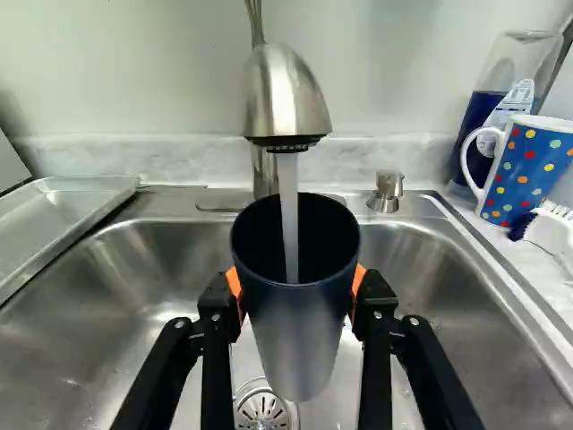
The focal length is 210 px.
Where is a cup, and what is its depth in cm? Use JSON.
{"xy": [331, 242], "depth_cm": 14.4}
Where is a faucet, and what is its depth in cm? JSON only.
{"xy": [382, 201], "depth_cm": 34.9}
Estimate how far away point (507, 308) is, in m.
0.216
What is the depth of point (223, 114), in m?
0.394
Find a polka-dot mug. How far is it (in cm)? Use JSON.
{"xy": [534, 148], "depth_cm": 25.0}
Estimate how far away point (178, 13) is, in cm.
31.2
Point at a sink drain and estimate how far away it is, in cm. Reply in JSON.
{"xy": [261, 411], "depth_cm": 32.3}
